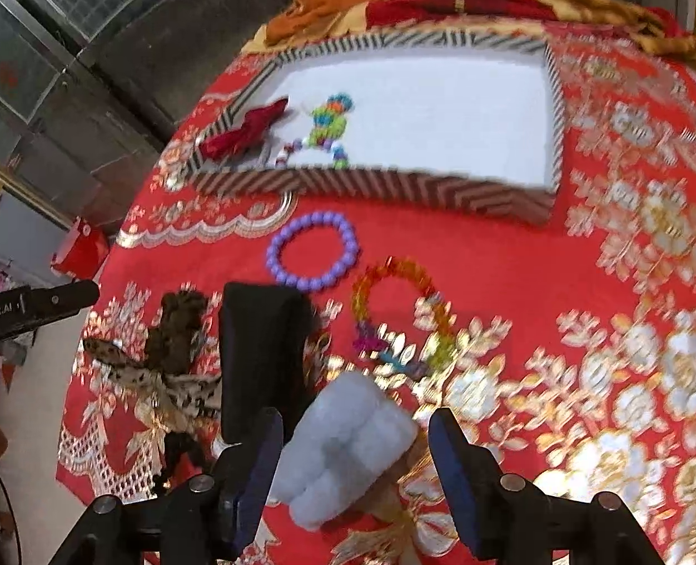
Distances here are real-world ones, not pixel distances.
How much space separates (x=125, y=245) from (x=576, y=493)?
476 mm

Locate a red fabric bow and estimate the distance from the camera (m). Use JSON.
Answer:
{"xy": [244, 132], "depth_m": 0.311}

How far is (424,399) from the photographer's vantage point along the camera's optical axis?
0.175 meters

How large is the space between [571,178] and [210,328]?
29.4cm

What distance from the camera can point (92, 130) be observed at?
1.001m

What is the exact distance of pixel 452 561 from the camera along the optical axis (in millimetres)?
127

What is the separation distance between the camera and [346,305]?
217 mm

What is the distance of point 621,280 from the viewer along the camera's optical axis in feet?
0.530

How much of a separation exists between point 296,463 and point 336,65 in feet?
1.400

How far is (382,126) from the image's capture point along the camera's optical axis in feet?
0.926

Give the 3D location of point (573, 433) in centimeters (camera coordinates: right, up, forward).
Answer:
(11.9, -7.4, 13.7)

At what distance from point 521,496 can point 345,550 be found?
13.6 cm

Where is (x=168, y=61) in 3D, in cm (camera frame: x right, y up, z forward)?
(-54.7, 71.2, 79.5)

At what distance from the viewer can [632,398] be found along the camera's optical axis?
13.1 cm

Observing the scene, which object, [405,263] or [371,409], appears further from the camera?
[405,263]

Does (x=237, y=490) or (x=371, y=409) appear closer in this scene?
(x=237, y=490)

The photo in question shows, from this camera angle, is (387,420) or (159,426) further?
(159,426)

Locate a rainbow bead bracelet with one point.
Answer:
(402, 312)

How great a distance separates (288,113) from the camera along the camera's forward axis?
34.7 cm

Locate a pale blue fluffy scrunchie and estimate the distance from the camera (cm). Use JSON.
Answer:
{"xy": [347, 463], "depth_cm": 13.7}
